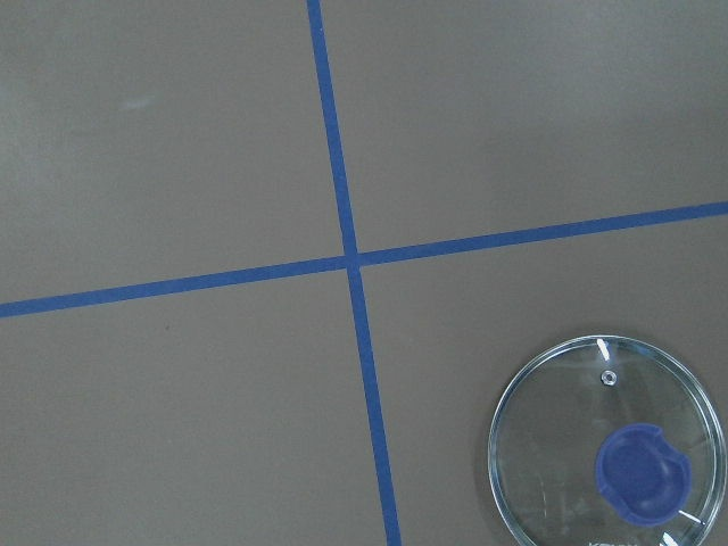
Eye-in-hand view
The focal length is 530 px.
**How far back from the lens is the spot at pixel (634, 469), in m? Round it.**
0.34 metres

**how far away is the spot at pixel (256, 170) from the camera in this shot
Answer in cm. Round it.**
40 centimetres

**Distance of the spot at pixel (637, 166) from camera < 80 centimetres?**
yep

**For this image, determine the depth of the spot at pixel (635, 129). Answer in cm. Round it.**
41 centimetres

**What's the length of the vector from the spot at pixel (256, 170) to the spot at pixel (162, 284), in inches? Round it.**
4 inches

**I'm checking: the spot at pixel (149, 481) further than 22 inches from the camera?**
nope

